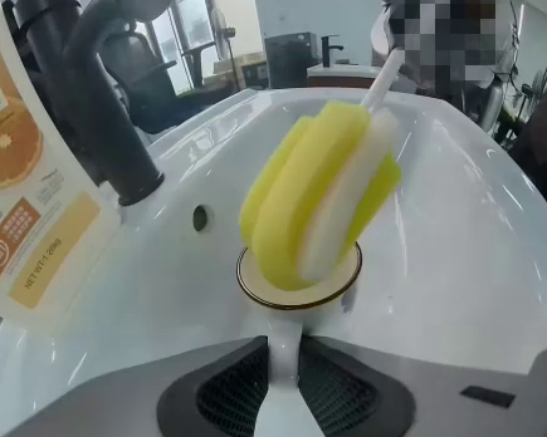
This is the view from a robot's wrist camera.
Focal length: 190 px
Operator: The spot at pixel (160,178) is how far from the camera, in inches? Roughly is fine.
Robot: I'd say 6 inches.
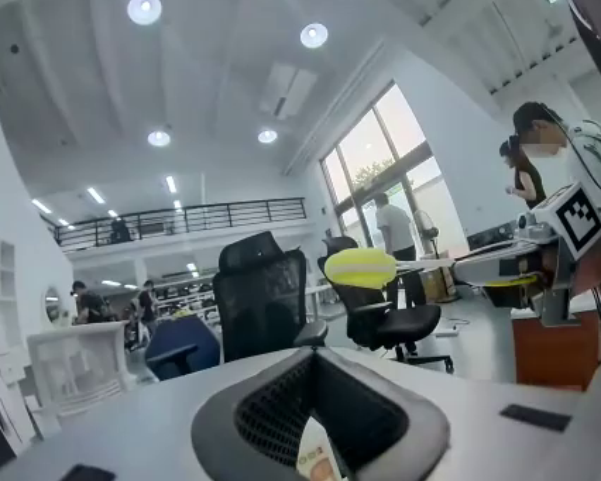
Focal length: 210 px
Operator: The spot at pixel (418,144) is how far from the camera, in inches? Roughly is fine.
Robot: I'd say 143 inches.
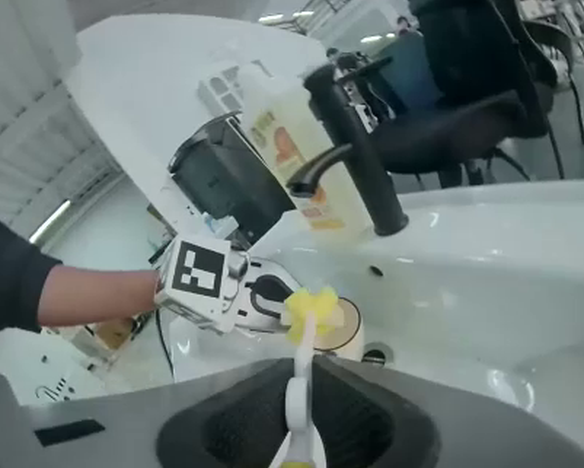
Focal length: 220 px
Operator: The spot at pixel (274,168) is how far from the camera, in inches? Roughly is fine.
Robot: I'd say 13 inches.
